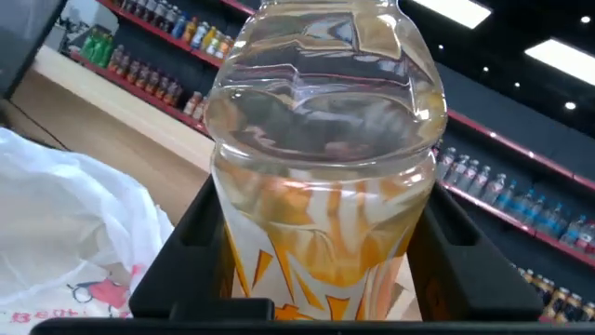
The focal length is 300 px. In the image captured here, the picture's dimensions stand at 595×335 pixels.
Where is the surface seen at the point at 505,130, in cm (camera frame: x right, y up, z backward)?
(157.3, 27.6, -225.8)

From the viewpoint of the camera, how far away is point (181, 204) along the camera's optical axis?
578 millimetres

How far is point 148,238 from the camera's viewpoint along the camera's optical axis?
39.2 cm

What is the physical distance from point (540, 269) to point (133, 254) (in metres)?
2.438

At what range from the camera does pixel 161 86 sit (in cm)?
211.2

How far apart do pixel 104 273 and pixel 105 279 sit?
1.0 centimetres

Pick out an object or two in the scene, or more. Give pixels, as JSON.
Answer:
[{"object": "orange label", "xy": [316, 255]}]

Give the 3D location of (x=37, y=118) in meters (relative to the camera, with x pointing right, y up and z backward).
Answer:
(-0.519, 0.098, -0.601)

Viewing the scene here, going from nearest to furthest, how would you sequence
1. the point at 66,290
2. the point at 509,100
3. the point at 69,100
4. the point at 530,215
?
the point at 66,290
the point at 69,100
the point at 530,215
the point at 509,100

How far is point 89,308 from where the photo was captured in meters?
0.336

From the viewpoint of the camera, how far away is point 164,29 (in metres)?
2.093

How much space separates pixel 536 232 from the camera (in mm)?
1843

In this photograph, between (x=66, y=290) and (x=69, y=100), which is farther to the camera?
(x=69, y=100)

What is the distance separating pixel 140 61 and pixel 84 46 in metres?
0.440

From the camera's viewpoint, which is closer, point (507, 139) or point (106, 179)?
point (106, 179)

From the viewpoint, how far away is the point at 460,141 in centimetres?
226.0

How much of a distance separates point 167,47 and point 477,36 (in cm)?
220.2

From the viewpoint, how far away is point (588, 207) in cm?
199.6
